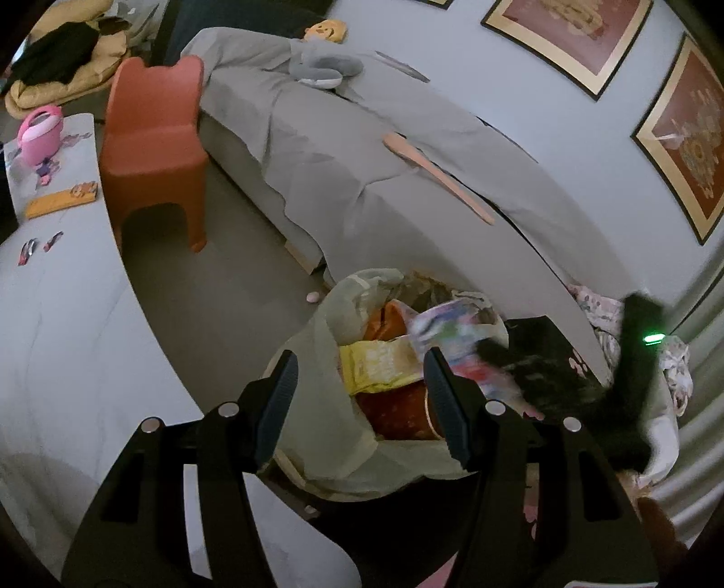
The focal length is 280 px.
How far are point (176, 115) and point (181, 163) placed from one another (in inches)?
9.67

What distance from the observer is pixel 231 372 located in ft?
2.081

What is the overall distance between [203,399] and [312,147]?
71.0 centimetres

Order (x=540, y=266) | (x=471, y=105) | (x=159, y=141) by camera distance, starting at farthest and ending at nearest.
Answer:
(x=471, y=105) → (x=540, y=266) → (x=159, y=141)

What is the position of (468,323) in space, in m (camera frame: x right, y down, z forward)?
(0.098, 0.032, 0.235)

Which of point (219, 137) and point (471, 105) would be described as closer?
point (219, 137)

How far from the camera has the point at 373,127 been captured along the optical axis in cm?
91.1

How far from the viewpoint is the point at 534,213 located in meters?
0.921

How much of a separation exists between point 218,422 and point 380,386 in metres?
0.167

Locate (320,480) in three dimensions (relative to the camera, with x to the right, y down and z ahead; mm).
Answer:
(-33, 163, 192)

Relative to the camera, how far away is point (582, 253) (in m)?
0.849

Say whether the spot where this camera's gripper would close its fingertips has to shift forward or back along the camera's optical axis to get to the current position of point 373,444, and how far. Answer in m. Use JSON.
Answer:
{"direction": "forward", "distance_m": 0.039}

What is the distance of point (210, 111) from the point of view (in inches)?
33.93

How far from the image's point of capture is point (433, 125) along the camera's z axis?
3.345 feet

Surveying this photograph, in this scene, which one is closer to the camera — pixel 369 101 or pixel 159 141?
pixel 159 141

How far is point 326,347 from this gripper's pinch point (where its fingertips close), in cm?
8.3

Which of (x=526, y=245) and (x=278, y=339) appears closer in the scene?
(x=278, y=339)

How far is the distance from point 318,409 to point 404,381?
0.247ft

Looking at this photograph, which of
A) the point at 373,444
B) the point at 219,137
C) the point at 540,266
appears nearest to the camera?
the point at 373,444

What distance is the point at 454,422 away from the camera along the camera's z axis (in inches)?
3.12

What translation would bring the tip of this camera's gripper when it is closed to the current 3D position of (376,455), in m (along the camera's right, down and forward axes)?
(0.012, 0.081, 0.037)

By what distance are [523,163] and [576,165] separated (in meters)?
0.351

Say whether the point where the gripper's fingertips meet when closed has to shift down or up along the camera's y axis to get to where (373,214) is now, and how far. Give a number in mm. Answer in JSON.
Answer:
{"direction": "up", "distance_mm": 213}

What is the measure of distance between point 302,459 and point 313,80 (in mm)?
1334

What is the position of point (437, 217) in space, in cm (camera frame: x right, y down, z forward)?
(19.8, -18.1, 67.1)

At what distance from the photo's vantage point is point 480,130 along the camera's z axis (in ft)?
3.075

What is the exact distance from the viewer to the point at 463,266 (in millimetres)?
587
